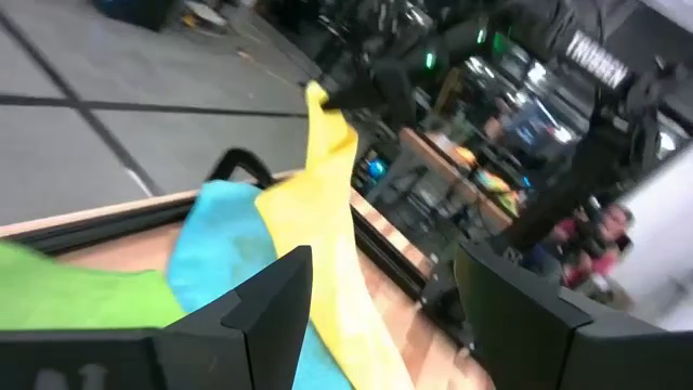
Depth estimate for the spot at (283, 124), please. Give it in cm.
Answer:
331
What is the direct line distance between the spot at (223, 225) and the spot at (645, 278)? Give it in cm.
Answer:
508
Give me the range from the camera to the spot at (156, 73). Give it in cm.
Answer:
254
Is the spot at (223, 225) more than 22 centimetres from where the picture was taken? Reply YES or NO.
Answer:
YES
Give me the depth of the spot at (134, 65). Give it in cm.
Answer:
242
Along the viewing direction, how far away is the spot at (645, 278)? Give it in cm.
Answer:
398
